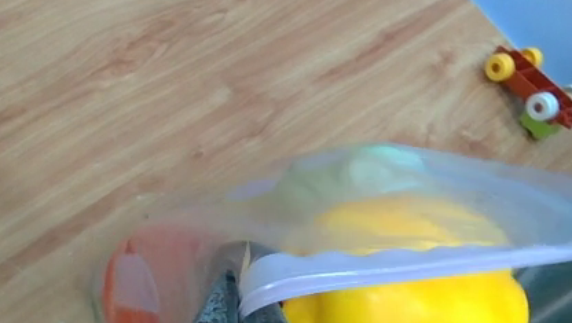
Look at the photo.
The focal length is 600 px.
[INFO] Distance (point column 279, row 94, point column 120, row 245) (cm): 21.0
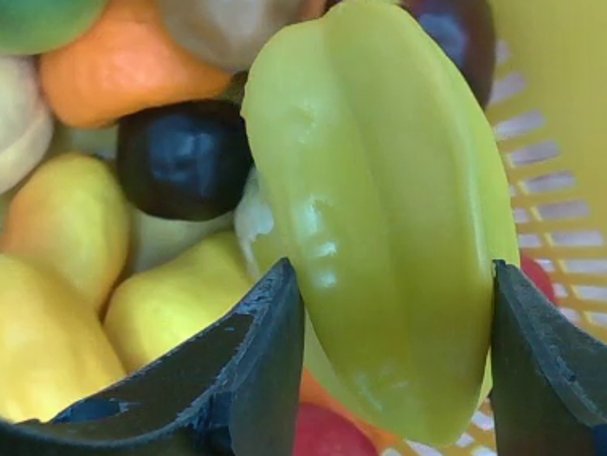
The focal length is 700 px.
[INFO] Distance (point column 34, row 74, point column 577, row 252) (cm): 25.4
